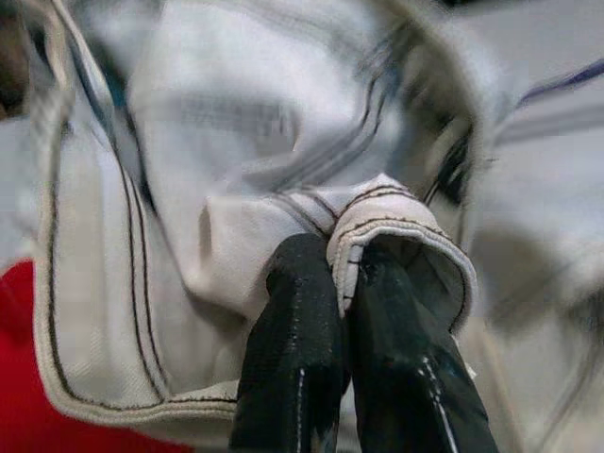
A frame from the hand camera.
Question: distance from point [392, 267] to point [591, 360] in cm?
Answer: roughly 14.6 cm

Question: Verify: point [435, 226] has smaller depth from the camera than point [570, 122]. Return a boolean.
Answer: True

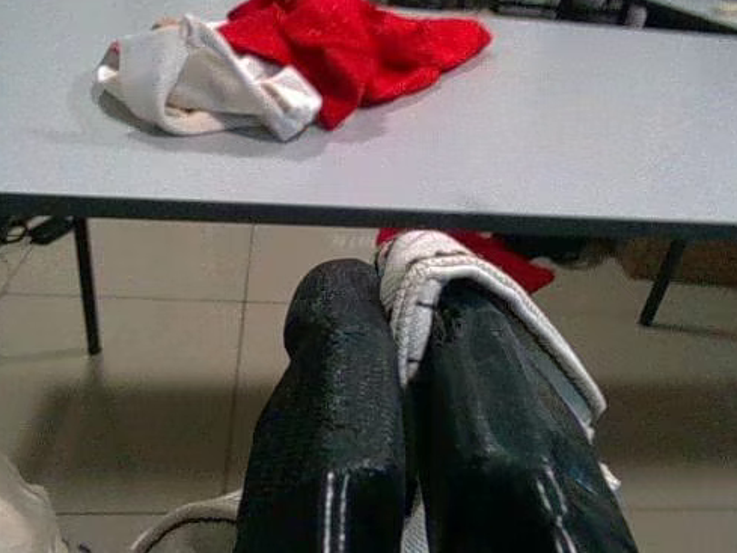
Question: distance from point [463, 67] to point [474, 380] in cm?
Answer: roughly 65.4 cm

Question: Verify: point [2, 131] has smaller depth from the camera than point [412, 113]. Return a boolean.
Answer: True

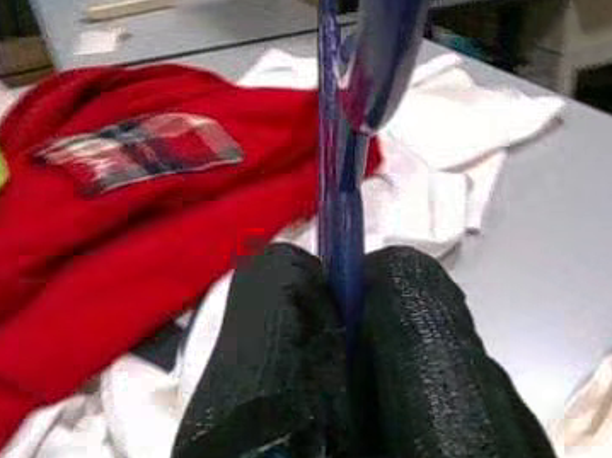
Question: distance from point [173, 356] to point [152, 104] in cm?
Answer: roughly 20.6 cm

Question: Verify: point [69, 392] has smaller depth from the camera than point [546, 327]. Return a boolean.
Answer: True

